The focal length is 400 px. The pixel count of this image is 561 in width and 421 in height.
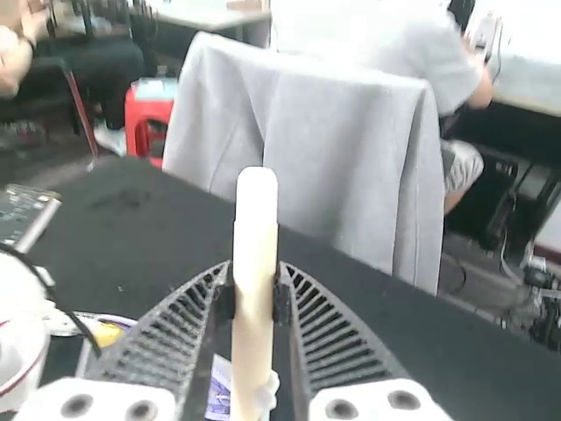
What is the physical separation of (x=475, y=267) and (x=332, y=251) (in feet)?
3.706

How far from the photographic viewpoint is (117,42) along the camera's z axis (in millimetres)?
2109

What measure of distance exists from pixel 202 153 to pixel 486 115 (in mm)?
916

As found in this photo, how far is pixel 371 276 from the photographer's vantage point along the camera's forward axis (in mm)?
568

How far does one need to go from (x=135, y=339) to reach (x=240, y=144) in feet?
2.209

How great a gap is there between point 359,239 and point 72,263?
18.44 inches

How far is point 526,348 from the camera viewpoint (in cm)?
48.1

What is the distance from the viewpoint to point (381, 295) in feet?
1.777

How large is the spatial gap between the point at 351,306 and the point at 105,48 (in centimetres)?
203.1

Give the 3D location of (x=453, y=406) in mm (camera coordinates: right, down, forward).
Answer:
(190, 214, 424)

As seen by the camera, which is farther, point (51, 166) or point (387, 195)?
point (51, 166)

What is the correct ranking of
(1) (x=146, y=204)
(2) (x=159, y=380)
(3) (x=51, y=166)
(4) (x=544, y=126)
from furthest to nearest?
(3) (x=51, y=166)
(4) (x=544, y=126)
(1) (x=146, y=204)
(2) (x=159, y=380)

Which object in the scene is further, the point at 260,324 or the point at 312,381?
the point at 260,324

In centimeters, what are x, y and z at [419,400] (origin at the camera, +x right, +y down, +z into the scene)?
(2.7, 3.7, 7.6)

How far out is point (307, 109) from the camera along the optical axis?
0.645 meters

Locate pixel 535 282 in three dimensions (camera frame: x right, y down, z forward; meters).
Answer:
(0.903, 0.269, 1.387)

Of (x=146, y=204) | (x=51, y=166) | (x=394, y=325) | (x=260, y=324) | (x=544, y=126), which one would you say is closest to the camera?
(x=260, y=324)

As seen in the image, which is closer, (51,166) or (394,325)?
(394,325)

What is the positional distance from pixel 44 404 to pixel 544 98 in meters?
1.402

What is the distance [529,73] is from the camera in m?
1.330

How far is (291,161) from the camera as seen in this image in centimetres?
69.5

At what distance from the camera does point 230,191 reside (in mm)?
799

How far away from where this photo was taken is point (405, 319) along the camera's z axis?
20.16 inches
